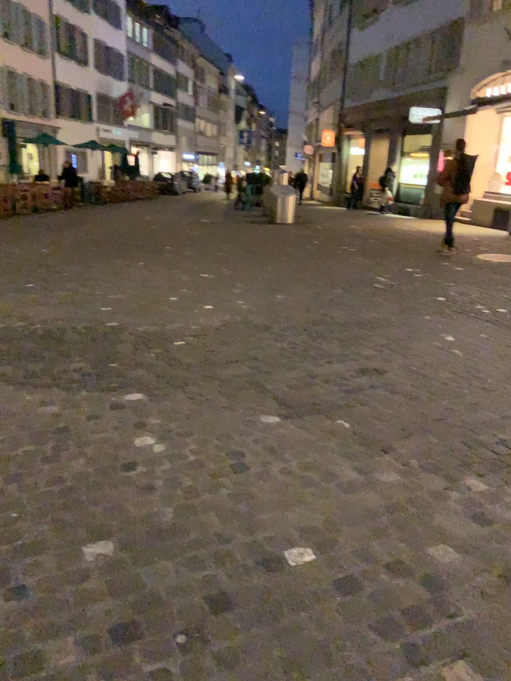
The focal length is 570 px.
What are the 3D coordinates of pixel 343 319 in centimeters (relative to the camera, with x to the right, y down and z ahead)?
(76, -12, 481)

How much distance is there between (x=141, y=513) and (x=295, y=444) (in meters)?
0.84

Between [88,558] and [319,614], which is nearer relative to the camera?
[319,614]

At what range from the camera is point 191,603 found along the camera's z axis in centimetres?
171

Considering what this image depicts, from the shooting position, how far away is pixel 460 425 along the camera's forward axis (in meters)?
2.90

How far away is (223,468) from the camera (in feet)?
8.10

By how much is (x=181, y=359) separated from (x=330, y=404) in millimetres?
1171

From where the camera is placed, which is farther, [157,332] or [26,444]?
[157,332]

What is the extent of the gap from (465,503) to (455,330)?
2560mm

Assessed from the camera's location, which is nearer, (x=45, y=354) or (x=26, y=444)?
(x=26, y=444)

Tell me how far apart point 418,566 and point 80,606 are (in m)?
1.08

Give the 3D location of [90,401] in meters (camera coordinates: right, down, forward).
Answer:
(-0.91, 0.38, 3.14)

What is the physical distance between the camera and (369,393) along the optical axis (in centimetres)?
327

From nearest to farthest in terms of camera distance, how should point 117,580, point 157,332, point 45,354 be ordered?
point 117,580
point 45,354
point 157,332

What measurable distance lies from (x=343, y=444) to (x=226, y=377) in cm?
104

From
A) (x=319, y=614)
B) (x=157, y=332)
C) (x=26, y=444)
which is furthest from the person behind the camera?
(x=157, y=332)

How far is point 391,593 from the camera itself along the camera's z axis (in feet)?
5.76

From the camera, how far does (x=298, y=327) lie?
4562 millimetres

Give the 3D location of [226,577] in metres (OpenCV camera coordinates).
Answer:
(-0.09, 0.79, 1.82)

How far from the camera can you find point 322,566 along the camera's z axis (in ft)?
6.14

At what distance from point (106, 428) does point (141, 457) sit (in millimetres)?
370

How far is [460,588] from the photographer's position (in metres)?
1.79

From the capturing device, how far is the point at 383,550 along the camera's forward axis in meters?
1.95
